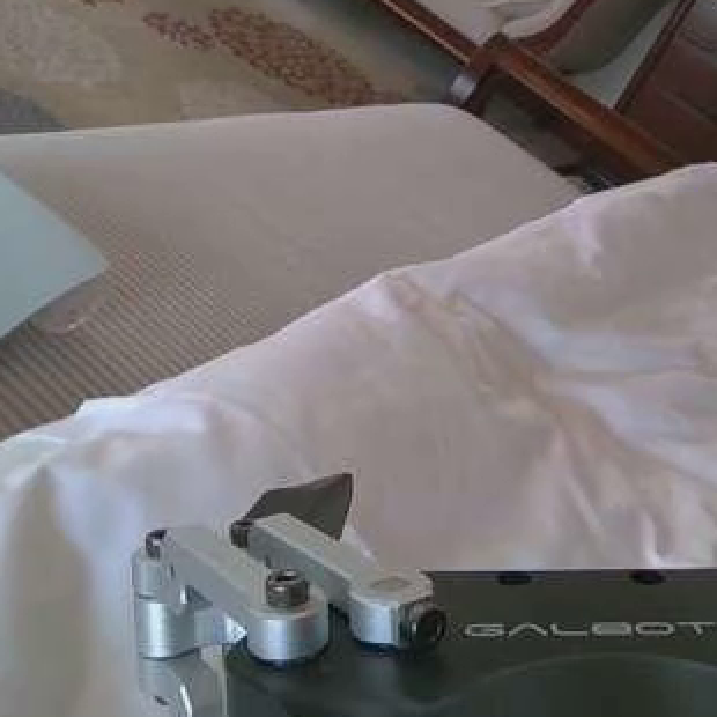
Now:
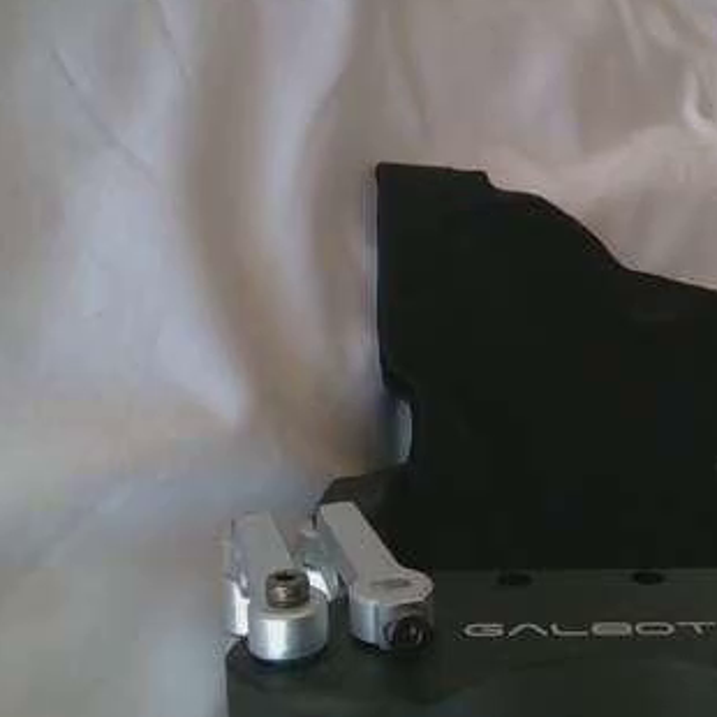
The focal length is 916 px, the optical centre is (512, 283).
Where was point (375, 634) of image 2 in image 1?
moved
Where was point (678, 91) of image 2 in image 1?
[637, 540]
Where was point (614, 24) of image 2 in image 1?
[572, 517]
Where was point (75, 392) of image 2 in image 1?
out of view
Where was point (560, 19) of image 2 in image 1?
[531, 538]
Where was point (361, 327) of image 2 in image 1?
out of view
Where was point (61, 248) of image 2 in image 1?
out of view
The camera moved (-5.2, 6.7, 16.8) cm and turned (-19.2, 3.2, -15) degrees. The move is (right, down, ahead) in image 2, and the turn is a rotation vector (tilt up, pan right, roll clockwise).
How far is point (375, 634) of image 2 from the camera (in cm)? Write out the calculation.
In image 1: it moved, so can't triangulate
Depth ≈ 12.2 cm
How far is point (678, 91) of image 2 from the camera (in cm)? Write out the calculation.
In image 1: (637, 540)
Lens distortion: small
With the camera's turn undone = (637, 540) rotated by (19.2, -3.2, 15) degrees = (553, 245)
Parallax in y = 245 - 91 = 154 px
Pixels from centre = 245 - 283 = -38 px
Depth = (focal length · move down - pixels from centre · move ahead) / parallax = (916 · 6.7 - (-38) · 16.8) / 154 = (6137.2 - (-638.4)) / 154 = 6775.6 / 154 = 44.0 cm
